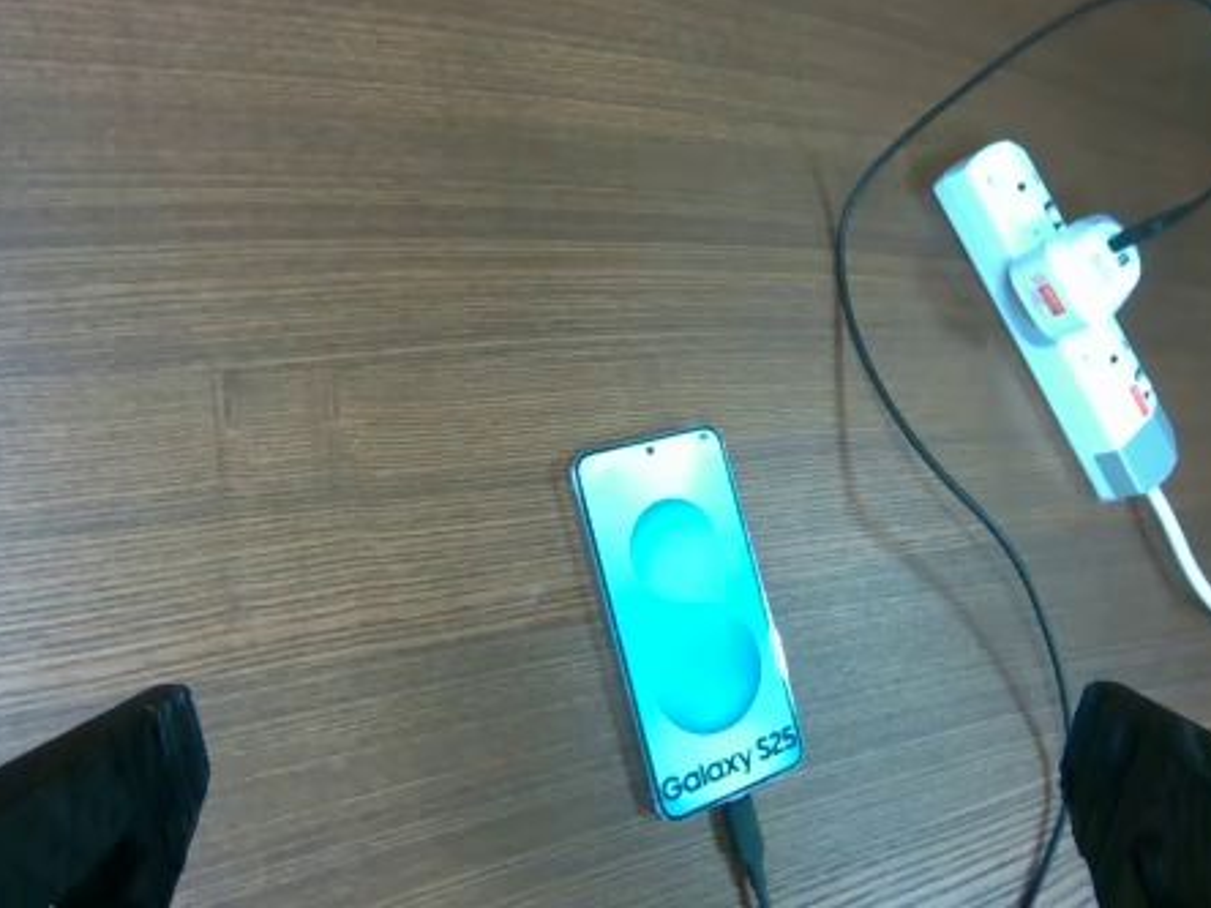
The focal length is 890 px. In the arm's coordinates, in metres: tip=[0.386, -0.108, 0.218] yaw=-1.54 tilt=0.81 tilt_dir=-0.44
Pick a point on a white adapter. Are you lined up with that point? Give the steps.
White adapter: pixel (1059, 282)
Going straight down, the gripper lands at: (338, 669)
Offset right in the picture ≈ 0.321 m
Offset up in the picture ≈ 0.185 m
Picture right, in the arm's axes = (cos(yaw), sin(yaw)) = (cos(-1.54), sin(-1.54)) = (0.031, -1.000)
Picture up, in the arm's axes = (-sin(yaw), cos(yaw)) = (1.000, 0.031)
Move = offset right × picture right + offset up × picture up = 0.321 × (0.031, -1.000) + 0.185 × (1.000, 0.031) = (0.195, -0.315) m
New position = tip + move = (0.386, -0.108) + (0.195, -0.315) = (0.581, -0.423) m
Distance to move = √(0.195² + (-0.315)²) = 0.370 m
Lined up (within 0.02 m)? 0.370 ≥ 0.02, so no
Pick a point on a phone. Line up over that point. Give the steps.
Phone: pixel (666, 527)
Going straight down, the gripper lands at: (338, 669)
Offset right in the picture ≈ 0.122 m
Offset up in the picture ≈ 0.055 m
Picture right, in the arm's axes = (cos(yaw), sin(yaw)) = (cos(-1.54), sin(-1.54)) = (0.031, -1.000)
Picture up, in the arm's axes = (-sin(yaw), cos(yaw)) = (1.000, 0.031)
Move = offset right × picture right + offset up × picture up = 0.122 × (0.031, -1.000) + 0.055 × (1.000, 0.031) = (0.059, -0.120) m
New position = tip + move = (0.386, -0.108) + (0.059, -0.120) = (0.445, -0.228) m
Distance to move = √(0.059² + (-0.120)²) = 0.134 m
Lined up to begin with (within 0.02 m)? 0.134 ≥ 0.02, so no
